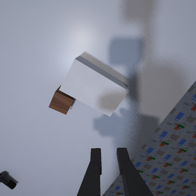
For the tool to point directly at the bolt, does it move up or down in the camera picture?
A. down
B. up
A. down
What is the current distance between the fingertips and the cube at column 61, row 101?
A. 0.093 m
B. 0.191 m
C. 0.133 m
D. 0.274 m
C. 0.133 m
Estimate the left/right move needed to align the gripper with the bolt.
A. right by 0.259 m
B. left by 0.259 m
B. left by 0.259 m
